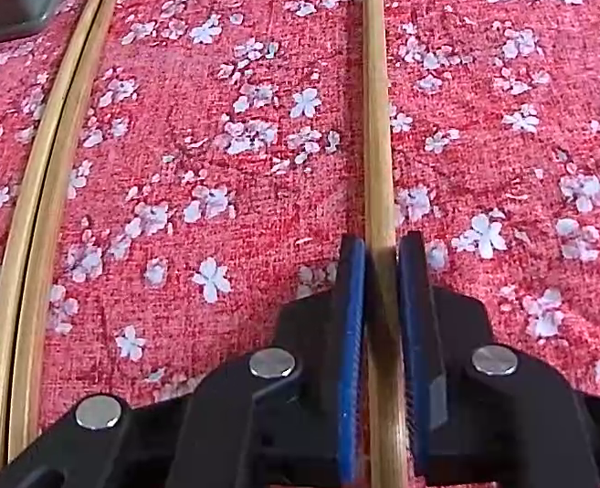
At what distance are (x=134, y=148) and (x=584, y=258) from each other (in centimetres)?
12.5

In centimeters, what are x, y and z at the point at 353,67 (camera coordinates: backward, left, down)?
(-16.3, -1.6, -5.3)

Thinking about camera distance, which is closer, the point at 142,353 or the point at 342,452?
the point at 342,452

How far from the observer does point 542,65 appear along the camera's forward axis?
156 millimetres

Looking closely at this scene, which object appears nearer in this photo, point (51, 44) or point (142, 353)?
point (142, 353)

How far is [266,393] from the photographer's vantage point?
0.264 ft

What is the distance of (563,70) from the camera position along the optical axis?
6.06 inches

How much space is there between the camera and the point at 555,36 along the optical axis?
159 millimetres

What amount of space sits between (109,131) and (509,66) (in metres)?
0.124

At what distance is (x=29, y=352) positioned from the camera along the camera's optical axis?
129mm

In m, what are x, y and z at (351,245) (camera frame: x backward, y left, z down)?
(-0.116, -0.010, 0.000)

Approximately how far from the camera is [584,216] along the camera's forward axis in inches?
5.03

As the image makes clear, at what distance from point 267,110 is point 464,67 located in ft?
0.200

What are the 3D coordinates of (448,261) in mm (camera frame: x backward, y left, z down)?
(-130, -35, 5)

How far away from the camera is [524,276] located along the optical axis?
4.92 inches

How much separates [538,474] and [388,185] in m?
0.090

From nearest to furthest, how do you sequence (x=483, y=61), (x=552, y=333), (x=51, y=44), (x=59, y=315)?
(x=552, y=333) < (x=59, y=315) < (x=483, y=61) < (x=51, y=44)

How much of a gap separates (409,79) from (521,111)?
0.114 ft

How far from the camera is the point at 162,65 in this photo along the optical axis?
0.174 metres

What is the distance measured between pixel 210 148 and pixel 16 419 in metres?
0.091

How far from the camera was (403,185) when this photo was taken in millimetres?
140

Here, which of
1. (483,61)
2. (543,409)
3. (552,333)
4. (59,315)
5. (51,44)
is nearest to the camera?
(543,409)

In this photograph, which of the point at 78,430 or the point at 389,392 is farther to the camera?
the point at 389,392
